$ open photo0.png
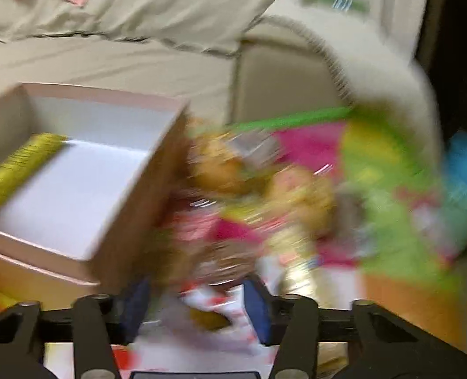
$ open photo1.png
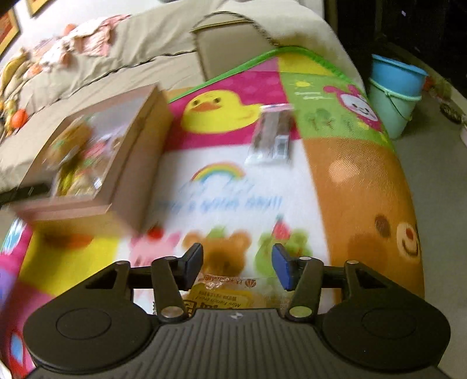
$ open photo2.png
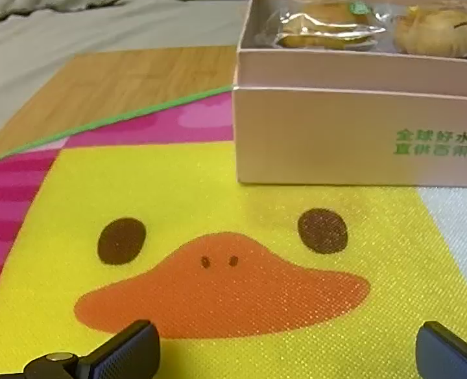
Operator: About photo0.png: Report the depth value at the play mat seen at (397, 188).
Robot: Close to 34.7 cm.
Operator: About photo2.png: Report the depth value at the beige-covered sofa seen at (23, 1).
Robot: I'd estimate 97.3 cm.
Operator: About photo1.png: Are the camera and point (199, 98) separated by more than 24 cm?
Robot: Yep
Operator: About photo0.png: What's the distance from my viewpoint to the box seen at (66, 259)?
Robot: Around 13.2 cm.
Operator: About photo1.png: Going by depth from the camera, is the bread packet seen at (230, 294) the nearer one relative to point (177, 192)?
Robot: Yep
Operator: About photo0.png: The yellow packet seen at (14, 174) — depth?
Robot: Estimated at 24.2 cm.
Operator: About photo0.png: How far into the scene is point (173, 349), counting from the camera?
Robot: Depth: 17.1 cm.
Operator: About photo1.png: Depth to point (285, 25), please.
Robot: It's 26.3 cm away.
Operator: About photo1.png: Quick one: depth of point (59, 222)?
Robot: Point (59, 222) sits about 17.2 cm away.
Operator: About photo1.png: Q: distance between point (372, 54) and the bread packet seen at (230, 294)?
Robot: They're about 103.9 cm apart.
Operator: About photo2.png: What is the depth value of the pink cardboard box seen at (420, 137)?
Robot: The camera is 20.6 cm from the pink cardboard box seen at (420, 137).
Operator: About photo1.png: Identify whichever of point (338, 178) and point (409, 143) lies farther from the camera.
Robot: Point (409, 143).
